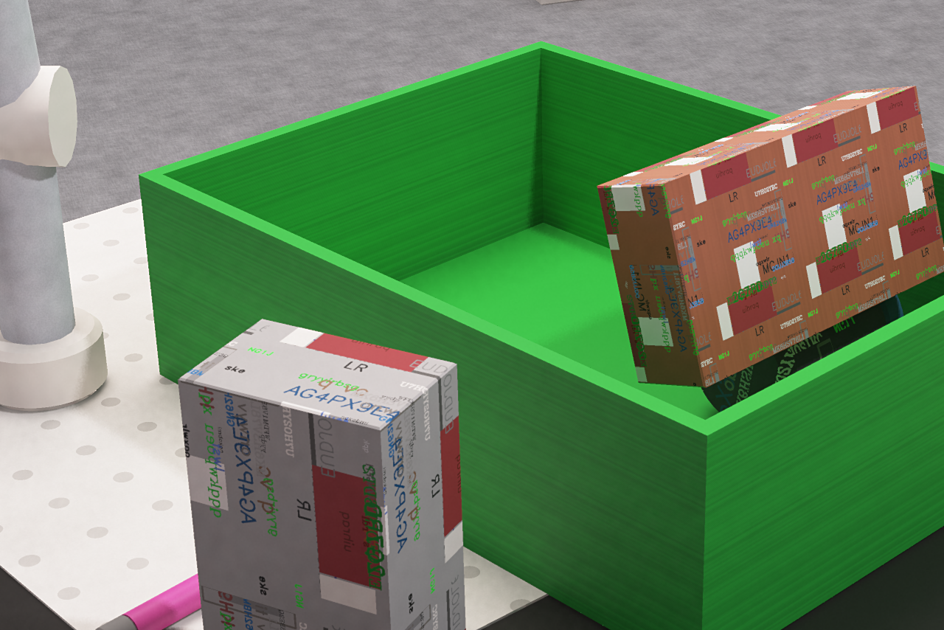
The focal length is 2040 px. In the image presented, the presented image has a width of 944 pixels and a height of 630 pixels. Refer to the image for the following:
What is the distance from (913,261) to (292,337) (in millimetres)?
358

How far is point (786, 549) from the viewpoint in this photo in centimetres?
88.4

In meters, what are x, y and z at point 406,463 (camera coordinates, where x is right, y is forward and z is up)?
(-0.025, 0.774, -0.056)

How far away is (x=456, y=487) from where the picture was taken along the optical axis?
0.82 metres

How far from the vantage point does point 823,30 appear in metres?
4.35

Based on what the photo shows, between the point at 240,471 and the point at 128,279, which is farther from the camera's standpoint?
the point at 128,279

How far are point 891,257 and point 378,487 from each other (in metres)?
0.36

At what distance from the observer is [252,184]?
112.8 centimetres

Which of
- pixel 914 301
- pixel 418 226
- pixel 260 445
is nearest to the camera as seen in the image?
pixel 260 445

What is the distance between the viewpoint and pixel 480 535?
0.96m

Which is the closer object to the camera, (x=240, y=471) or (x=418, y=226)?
(x=240, y=471)

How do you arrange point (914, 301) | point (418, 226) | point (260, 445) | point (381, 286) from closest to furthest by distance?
point (260, 445) < point (381, 286) < point (914, 301) < point (418, 226)

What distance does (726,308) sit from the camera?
36.78 inches

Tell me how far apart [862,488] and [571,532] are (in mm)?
132

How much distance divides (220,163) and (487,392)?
267mm

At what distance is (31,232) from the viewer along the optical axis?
1068mm

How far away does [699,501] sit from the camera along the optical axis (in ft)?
2.73

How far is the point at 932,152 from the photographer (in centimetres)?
370.9

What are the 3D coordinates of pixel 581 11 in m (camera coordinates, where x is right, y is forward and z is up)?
(0.242, 4.509, 0.671)

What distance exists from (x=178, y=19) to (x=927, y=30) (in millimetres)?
1633

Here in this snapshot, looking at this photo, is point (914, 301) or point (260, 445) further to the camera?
point (914, 301)

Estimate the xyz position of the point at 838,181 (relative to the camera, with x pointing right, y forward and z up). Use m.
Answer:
(0.177, 0.983, 0.064)

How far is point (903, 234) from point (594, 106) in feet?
0.90
